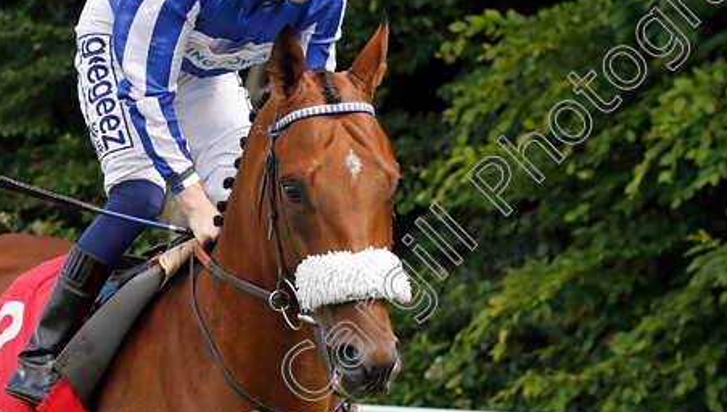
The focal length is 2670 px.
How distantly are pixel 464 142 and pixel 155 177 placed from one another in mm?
6584

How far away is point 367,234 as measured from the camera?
510 cm

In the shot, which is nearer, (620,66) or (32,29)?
(620,66)

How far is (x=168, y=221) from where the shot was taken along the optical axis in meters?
15.2

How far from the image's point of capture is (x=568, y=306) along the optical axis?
41.6 feet

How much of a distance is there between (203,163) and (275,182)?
197cm

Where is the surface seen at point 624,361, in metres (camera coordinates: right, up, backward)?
(1.15, -0.68, -11.77)

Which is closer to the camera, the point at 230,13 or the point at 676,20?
the point at 230,13

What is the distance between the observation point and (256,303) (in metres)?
5.84

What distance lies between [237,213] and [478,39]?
10555mm

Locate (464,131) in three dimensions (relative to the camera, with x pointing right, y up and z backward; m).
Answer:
(0.49, 0.36, -13.05)

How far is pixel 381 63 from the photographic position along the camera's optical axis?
594cm

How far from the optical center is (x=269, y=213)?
5552 millimetres

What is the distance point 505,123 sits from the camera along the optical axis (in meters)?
12.6

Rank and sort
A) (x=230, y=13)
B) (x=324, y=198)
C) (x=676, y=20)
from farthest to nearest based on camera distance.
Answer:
(x=676, y=20), (x=230, y=13), (x=324, y=198)

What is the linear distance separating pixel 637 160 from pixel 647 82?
0.37 m

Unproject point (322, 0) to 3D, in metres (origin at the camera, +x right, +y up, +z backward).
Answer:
(-0.10, 0.52, -6.81)

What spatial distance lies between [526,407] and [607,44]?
5.75 feet

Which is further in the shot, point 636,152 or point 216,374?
point 636,152

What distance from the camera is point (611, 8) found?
12.1 metres

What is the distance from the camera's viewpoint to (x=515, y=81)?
516 inches

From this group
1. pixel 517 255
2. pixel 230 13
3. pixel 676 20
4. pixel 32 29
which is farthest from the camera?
pixel 32 29

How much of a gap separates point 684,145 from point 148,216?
5120 millimetres
